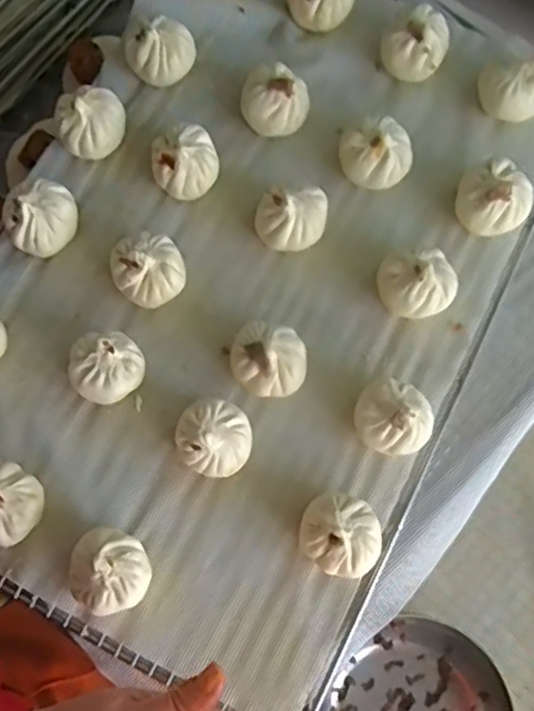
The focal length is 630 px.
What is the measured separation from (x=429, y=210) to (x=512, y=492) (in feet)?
0.814

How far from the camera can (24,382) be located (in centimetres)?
48.8

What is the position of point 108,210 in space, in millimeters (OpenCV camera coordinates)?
(-131, -118, 533)

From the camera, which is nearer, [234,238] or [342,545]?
[342,545]

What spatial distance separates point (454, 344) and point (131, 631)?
323mm

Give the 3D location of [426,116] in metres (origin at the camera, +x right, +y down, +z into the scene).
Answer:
(0.134, -0.199, 0.564)

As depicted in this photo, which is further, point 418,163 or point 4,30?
point 4,30

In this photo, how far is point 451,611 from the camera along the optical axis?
0.512m

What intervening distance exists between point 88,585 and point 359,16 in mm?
529

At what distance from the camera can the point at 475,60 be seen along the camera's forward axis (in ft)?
1.913

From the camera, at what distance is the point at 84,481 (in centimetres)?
46.0

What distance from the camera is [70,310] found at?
0.510 meters

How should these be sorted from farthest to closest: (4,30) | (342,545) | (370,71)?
(4,30), (370,71), (342,545)

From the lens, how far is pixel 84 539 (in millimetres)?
423

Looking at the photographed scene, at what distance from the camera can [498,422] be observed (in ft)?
1.610

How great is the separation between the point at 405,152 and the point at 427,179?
40mm

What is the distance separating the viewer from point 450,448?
1.624ft

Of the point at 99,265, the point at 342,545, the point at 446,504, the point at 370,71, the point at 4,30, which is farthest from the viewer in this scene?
the point at 4,30

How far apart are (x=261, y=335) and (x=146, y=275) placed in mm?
100

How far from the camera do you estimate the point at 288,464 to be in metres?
0.472

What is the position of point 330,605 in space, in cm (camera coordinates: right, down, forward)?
(4.5, 17.8, 43.6)

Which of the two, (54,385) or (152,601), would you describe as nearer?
(152,601)

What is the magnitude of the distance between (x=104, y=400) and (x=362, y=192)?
0.272 metres
